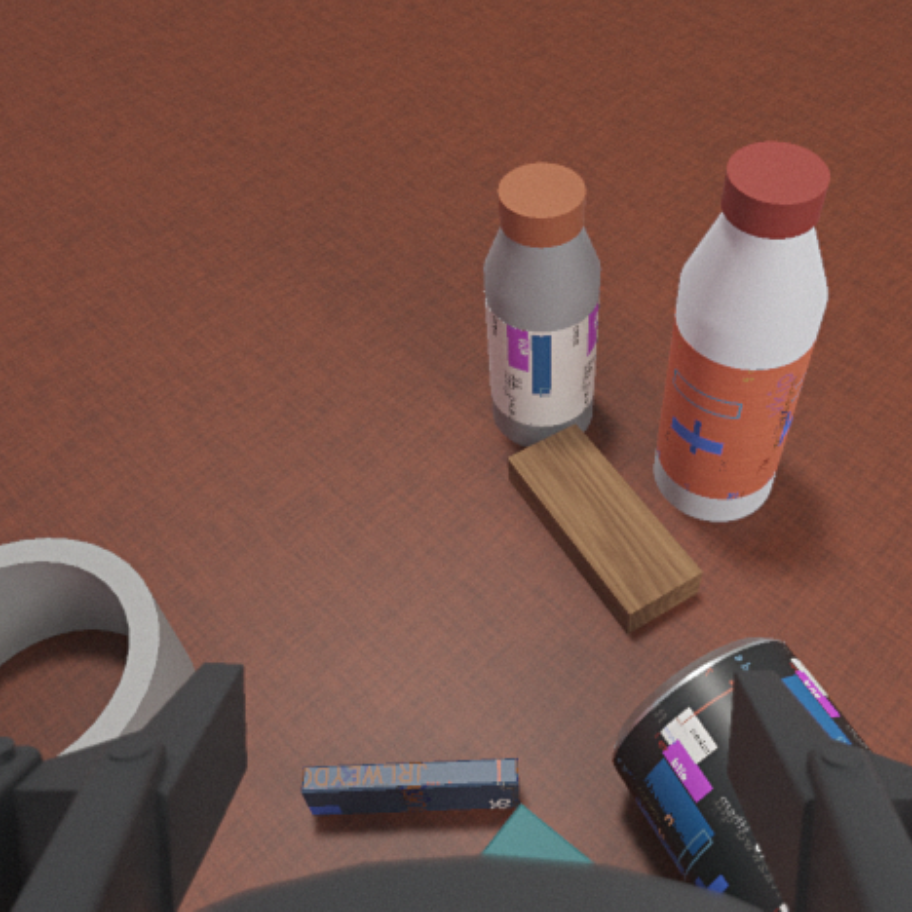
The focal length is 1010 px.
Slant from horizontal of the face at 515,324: 90°
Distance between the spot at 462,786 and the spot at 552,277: 17 centimetres
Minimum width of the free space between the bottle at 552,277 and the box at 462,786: 14 centimetres
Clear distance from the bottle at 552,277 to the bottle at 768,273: 3 centimetres
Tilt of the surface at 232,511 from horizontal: 0°
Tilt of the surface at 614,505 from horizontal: 0°
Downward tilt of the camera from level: 52°
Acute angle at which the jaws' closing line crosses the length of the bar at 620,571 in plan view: 58°
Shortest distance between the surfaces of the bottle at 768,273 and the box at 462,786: 13 centimetres
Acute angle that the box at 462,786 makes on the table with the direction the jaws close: 2°
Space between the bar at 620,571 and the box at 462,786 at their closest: 7 centimetres
